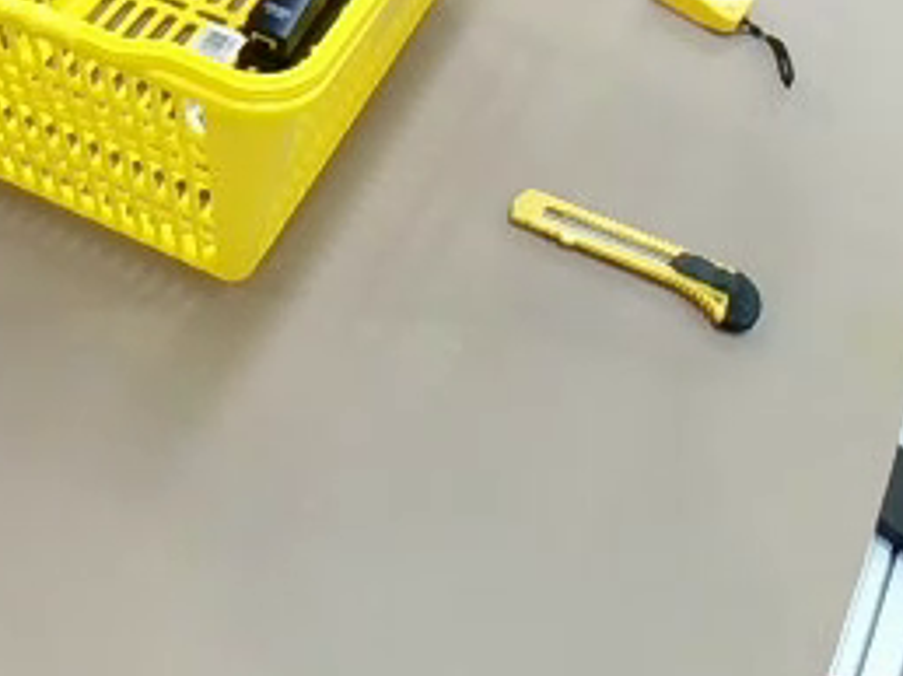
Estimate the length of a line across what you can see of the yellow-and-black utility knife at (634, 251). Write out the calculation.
Actual size ≈ 14.6 cm
Edges: (518, 192), (758, 315)
Size in the image = √((758 - 518)² + (315 - 192)²) = 270 px
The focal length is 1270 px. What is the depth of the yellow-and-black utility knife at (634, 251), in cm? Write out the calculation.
Distance from the camera = focal length · actual size / size in the image = 1270 · 14.6 / 270 = 68.7 cm
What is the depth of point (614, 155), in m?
0.700
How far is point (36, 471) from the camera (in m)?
0.588
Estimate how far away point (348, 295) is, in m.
0.642
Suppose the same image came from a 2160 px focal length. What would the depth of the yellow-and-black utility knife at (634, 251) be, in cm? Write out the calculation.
Distance from the camera = focal length · actual size / size in the image = 2160 · 14.6 / 270 = 116.8 cm
